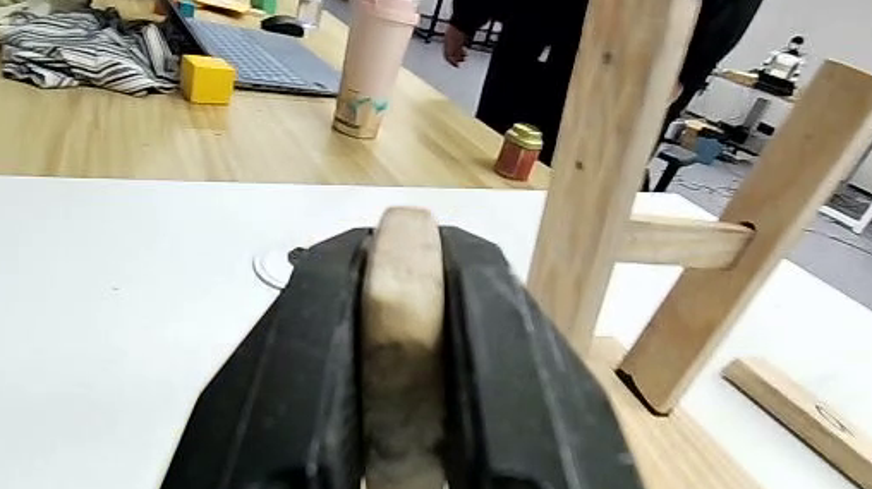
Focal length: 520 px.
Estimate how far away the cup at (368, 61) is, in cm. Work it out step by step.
True size ≈ 6.7 cm
Edge pixels: (345, 54), (397, 71)
Size in pixels = √((397 - 345)² + (71 - 54)²) = 55 px
Distance from the camera = focal length · true size / size in pixels = 520 · 6.7 / 55 = 63.3 cm
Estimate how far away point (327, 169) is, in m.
0.57
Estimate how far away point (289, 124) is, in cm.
65.0
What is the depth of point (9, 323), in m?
0.28
